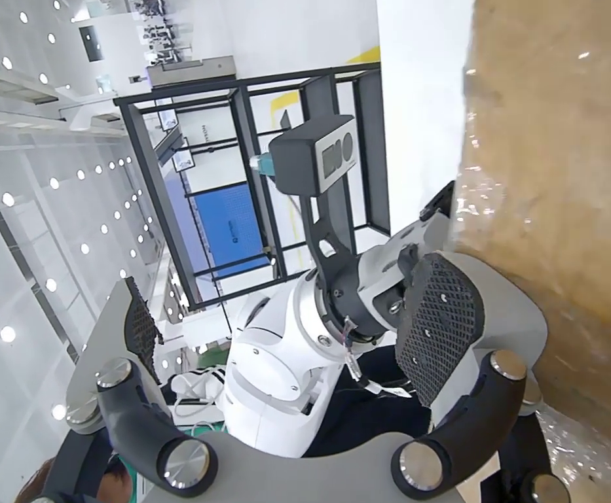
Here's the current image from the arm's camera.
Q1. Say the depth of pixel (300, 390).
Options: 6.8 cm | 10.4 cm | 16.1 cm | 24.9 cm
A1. 24.9 cm

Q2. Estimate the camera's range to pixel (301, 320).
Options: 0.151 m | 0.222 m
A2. 0.222 m

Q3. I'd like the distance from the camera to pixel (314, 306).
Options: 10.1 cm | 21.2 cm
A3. 21.2 cm

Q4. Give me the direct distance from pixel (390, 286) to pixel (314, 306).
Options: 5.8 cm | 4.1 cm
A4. 5.8 cm

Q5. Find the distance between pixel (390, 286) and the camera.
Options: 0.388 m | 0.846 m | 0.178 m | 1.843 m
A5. 0.178 m

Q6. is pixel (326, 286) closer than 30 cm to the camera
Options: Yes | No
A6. Yes

